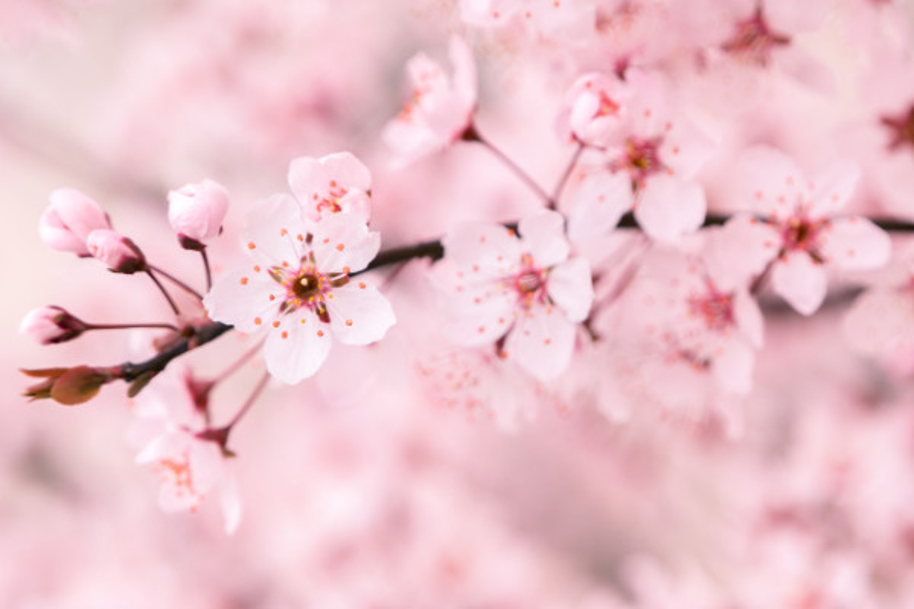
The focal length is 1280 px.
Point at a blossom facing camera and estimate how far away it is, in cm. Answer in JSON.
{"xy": [302, 288], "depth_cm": 15.7}
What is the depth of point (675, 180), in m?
0.170
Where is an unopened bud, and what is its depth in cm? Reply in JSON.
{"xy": [67, 384], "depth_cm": 14.7}
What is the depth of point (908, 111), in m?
0.206
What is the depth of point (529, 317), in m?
0.169
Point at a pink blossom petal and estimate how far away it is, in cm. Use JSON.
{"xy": [483, 248], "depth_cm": 16.6}
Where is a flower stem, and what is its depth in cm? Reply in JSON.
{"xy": [509, 165], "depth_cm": 19.1}
